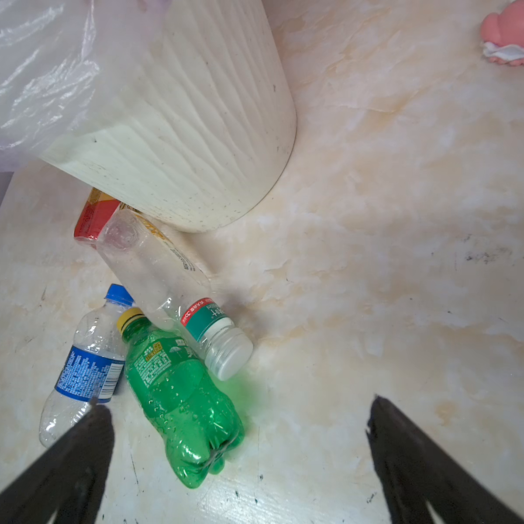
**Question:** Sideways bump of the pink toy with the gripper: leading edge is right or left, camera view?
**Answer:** right

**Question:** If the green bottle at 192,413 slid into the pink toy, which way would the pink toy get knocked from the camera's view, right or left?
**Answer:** right

